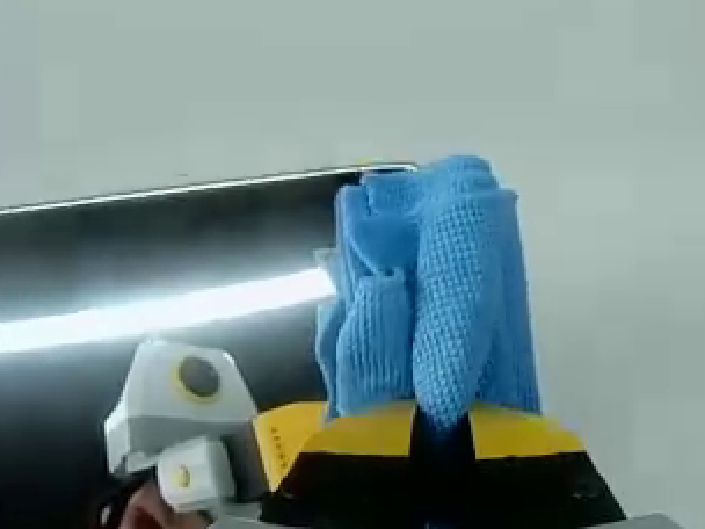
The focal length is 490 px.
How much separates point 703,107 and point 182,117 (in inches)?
11.95

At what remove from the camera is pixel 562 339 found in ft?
0.54

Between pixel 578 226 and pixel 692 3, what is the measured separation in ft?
0.96

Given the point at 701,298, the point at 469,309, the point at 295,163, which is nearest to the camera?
the point at 469,309

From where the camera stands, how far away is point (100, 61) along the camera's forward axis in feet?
0.44

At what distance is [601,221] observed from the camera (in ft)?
0.61

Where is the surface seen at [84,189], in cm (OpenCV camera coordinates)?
(-7.7, -1.9, 12.4)

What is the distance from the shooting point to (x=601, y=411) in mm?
164

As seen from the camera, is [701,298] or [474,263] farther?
[701,298]

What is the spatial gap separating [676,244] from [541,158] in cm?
8.9

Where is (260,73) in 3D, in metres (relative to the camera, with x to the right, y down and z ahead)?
(-0.032, -0.062, 0.152)

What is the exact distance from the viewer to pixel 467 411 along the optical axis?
4.26 inches

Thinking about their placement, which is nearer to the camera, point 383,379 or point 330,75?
point 383,379

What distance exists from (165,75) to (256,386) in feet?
0.32

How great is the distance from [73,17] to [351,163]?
0.11 m

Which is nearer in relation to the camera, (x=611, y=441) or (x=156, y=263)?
(x=156, y=263)

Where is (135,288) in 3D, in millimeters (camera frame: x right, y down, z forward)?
(-57, 8, 121)

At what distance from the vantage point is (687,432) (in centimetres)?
17.5

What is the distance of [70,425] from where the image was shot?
108 millimetres

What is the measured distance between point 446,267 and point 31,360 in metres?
0.12

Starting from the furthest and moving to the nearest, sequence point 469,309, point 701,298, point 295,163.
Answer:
point 701,298 > point 295,163 > point 469,309

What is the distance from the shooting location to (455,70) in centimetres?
18.1

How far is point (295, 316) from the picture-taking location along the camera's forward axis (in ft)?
0.44
